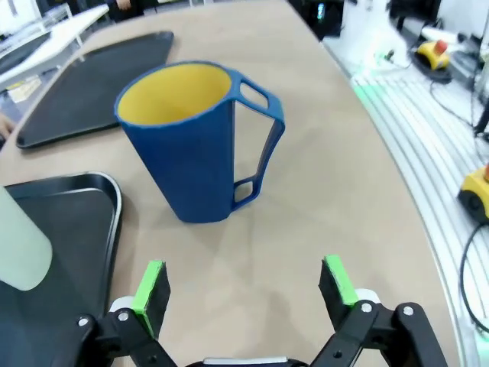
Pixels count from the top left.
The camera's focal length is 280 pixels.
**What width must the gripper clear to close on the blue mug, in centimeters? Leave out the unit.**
9.6

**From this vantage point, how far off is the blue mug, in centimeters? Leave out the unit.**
16.1

